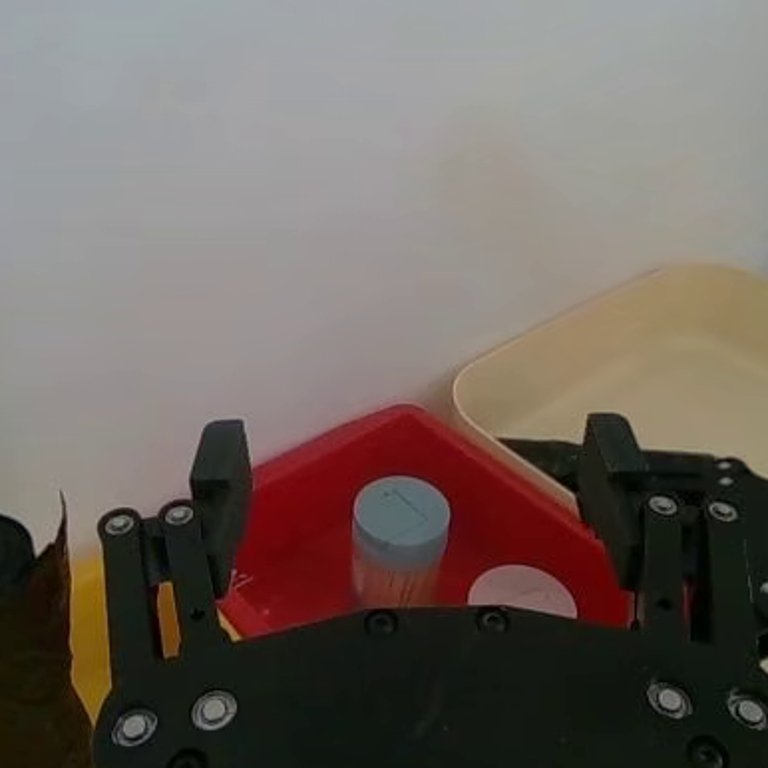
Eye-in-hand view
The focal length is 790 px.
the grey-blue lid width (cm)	4.8
